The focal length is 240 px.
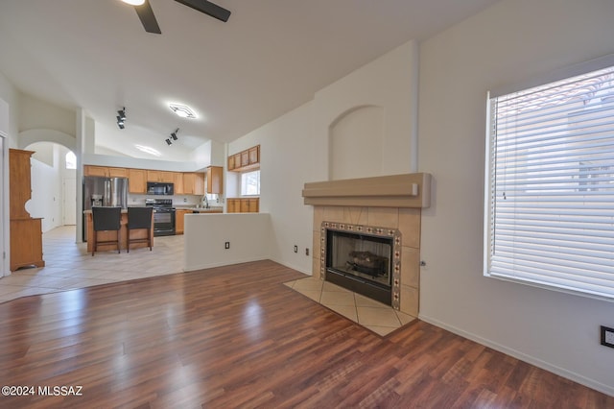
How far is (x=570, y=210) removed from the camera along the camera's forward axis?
63.8 inches

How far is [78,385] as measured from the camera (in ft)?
4.79

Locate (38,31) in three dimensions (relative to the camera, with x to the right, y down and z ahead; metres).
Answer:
(-3.71, -2.39, 3.34)

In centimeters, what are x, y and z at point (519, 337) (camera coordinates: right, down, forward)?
(156, 97, 177)

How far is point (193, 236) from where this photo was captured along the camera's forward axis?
3.91 metres

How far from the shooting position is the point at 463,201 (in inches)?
81.2

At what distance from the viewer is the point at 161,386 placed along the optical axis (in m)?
1.46

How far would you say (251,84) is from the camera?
12.0ft

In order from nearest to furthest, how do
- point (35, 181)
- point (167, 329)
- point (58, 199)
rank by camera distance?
point (167, 329)
point (35, 181)
point (58, 199)

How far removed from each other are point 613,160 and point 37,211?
1170 cm

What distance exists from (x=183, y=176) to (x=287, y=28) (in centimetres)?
710

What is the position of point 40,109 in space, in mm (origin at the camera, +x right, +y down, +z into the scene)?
(-6638, -2356, 6020)

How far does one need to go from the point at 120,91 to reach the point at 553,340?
683 centimetres

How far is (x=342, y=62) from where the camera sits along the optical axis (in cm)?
283

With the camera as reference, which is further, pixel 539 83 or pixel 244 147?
pixel 244 147

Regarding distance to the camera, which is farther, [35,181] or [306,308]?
[35,181]

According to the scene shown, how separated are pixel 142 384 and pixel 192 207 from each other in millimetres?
7337

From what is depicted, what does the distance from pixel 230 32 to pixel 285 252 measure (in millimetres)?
3237

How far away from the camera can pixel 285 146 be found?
14.4 ft

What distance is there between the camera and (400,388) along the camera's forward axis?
1.48 m

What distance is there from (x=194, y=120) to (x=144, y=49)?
2.27 metres

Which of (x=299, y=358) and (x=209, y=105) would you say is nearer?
(x=299, y=358)

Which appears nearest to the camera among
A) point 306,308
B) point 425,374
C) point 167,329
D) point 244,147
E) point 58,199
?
point 425,374
